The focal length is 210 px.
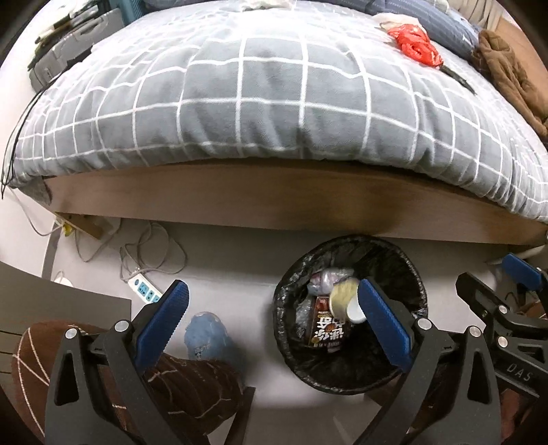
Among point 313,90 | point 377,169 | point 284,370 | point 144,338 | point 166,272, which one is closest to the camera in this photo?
point 144,338

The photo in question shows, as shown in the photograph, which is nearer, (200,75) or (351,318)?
(200,75)

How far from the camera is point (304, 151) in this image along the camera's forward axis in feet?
0.503

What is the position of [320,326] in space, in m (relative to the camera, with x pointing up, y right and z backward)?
(-0.239, 0.115, -0.448)

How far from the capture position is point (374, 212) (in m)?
0.270

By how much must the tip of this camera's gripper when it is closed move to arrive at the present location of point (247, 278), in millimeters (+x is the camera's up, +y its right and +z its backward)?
(-113, -67, -442)

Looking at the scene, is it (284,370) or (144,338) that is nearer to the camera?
(144,338)

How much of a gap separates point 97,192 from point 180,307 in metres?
0.323

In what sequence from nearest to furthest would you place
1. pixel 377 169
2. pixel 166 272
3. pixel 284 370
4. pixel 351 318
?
pixel 377 169 < pixel 351 318 < pixel 284 370 < pixel 166 272

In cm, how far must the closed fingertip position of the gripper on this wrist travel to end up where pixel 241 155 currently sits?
10.3

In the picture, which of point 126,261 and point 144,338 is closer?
point 144,338

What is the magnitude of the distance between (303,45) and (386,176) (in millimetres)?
156

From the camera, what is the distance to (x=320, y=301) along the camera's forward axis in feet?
1.486

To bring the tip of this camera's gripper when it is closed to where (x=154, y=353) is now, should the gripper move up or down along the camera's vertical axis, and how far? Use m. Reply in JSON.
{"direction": "down", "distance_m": 0.019}

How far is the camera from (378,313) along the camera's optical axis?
0.087m

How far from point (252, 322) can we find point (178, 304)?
0.482m

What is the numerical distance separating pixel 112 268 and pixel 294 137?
746mm

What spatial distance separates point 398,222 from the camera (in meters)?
0.290

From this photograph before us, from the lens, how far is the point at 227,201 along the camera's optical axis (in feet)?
0.905

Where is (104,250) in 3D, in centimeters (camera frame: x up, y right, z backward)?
(-9.3, -61.9, -59.7)

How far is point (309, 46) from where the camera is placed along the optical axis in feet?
0.412

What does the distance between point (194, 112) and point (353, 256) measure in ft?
1.213

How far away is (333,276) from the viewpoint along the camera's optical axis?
0.444 metres

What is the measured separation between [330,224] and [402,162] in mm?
179

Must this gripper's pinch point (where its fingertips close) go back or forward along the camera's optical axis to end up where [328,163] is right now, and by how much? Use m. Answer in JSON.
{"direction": "forward", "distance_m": 0.070}

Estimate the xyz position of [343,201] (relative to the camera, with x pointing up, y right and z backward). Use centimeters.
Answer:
(2.9, 8.9, -25.2)

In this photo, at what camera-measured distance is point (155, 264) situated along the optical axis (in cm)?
58.3
